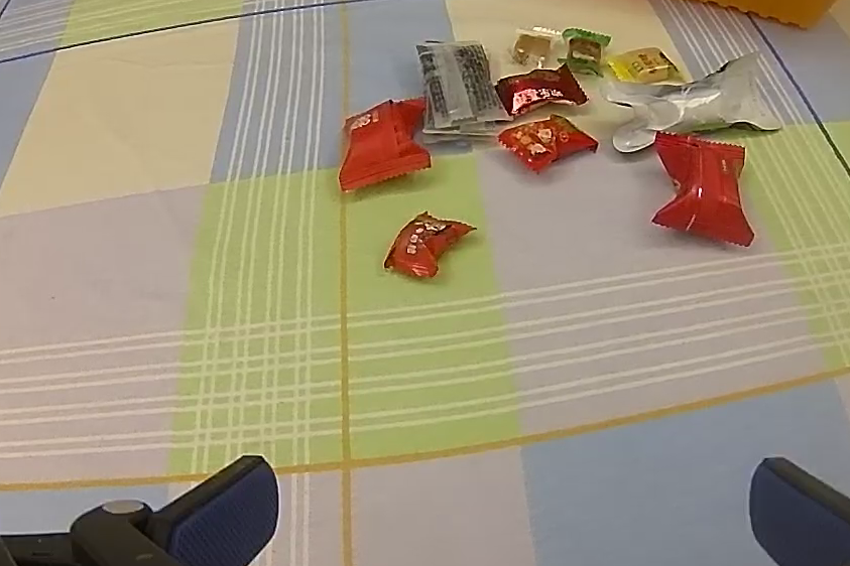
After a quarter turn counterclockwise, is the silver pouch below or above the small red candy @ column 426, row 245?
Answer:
above
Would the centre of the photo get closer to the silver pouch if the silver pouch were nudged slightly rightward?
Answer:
no
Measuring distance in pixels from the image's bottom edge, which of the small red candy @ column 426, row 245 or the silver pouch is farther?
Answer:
the silver pouch
